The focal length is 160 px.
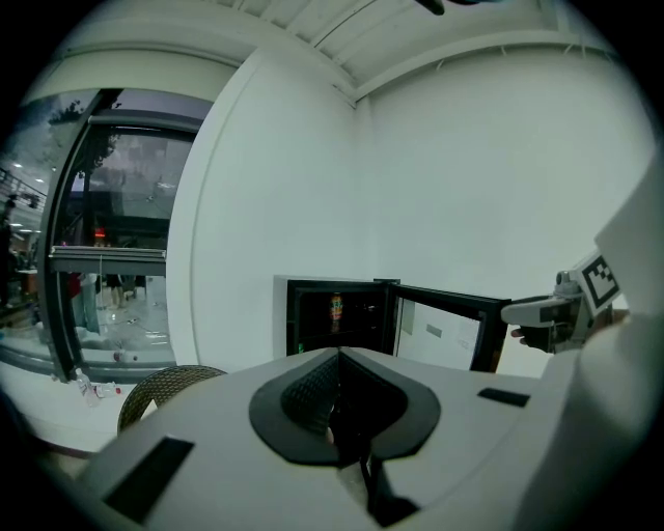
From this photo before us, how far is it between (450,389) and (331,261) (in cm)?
90.4

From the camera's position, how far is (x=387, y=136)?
3.120 ft

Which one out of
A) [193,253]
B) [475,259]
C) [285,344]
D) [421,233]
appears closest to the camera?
[285,344]

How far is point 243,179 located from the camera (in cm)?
60.0

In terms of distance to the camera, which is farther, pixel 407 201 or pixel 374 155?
pixel 374 155

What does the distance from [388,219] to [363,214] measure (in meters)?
0.176

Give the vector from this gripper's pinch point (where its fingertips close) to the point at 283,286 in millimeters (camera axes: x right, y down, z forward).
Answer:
(-152, 3, 316)

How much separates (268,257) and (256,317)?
28.5 centimetres

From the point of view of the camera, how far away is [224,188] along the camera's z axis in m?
0.552

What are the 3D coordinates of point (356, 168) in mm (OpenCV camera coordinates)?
(162, -750, 1073)

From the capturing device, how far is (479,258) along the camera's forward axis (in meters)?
0.588

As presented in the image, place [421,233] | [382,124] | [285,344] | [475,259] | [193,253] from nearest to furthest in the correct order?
[285,344] < [193,253] < [475,259] < [421,233] < [382,124]

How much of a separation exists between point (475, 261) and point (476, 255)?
0.030 meters

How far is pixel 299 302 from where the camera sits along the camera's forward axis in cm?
39.9

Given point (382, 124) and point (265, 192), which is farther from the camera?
point (382, 124)

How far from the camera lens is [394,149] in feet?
3.004

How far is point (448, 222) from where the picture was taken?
0.700 m

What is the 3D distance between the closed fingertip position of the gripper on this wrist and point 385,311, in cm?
47.6

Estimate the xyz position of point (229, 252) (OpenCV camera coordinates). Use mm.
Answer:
(-443, -60, 585)

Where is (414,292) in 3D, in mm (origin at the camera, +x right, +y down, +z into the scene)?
(257, 86, 473)

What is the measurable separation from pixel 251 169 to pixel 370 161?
0.832 meters

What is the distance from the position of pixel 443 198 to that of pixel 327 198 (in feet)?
2.196

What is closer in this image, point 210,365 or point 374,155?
point 210,365

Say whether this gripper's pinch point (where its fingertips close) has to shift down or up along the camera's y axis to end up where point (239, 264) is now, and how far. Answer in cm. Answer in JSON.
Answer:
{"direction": "up", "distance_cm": 6.1}

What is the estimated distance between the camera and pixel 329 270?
935 millimetres

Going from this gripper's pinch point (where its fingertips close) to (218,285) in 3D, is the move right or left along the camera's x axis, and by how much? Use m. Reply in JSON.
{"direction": "left", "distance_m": 0.489}

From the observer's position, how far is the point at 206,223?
0.519 meters
